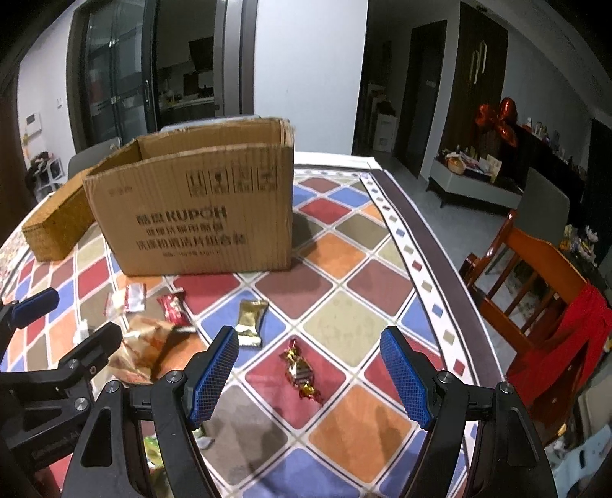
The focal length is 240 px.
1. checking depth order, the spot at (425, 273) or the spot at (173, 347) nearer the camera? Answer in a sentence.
The spot at (173, 347) is the nearer one.
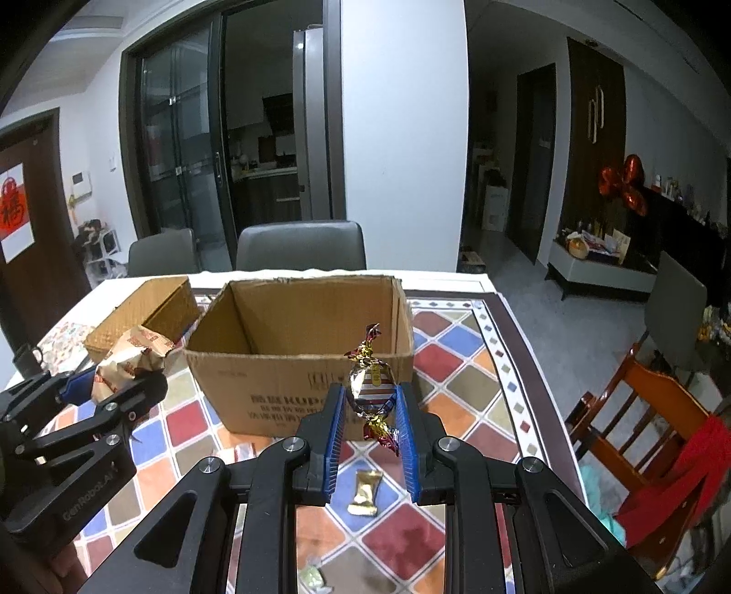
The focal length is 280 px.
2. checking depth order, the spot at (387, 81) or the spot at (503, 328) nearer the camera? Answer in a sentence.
The spot at (503, 328) is the nearer one.
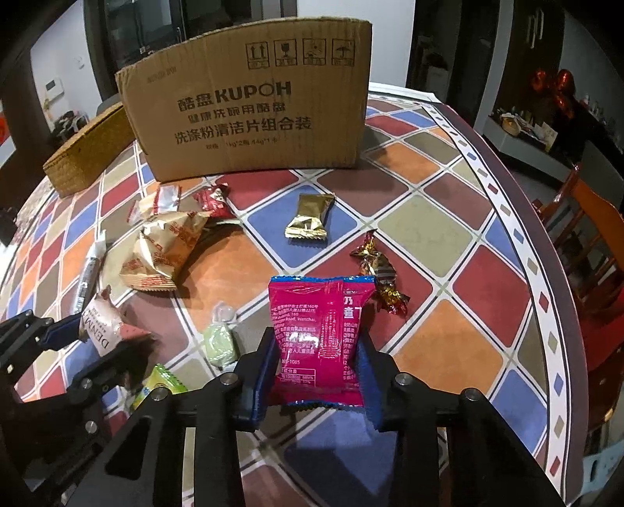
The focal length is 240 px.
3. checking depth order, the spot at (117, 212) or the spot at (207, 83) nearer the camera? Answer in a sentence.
The spot at (207, 83) is the nearer one.
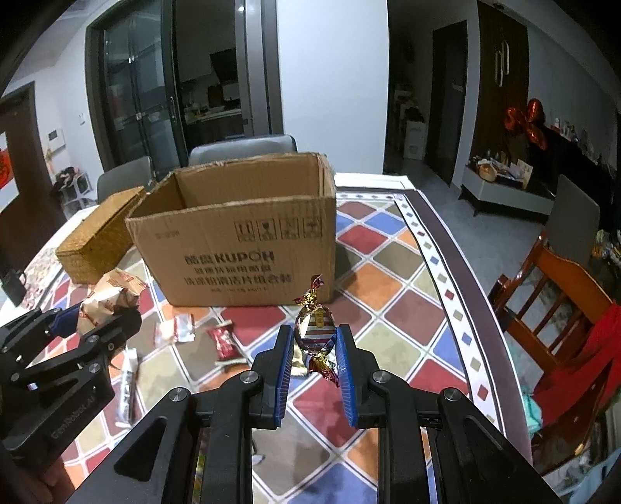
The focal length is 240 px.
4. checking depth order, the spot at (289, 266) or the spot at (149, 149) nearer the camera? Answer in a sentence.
The spot at (289, 266) is the nearer one.
